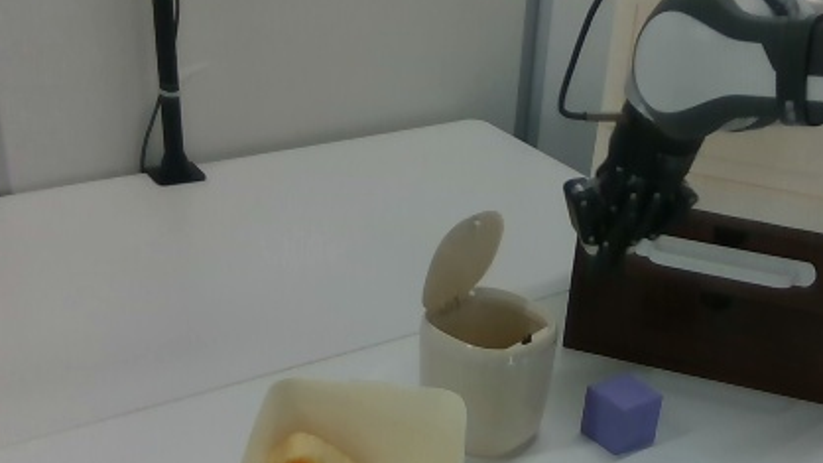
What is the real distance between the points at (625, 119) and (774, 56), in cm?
25.4
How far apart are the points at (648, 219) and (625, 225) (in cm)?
3.6
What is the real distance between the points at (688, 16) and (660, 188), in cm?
26.0
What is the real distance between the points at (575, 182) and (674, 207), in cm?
10.8
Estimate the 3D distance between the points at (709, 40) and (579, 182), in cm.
25.7
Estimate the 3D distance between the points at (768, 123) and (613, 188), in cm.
19.8
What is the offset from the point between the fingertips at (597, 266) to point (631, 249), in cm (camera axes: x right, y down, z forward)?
2.9, -1.4, -2.0
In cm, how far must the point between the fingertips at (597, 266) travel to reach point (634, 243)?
4.5
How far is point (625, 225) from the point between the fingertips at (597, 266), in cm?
4.7
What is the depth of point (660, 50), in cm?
81.2
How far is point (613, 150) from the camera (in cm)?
101.6
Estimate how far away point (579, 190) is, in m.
1.02
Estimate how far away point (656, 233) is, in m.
1.10
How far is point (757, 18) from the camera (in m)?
0.78
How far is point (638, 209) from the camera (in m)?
1.07
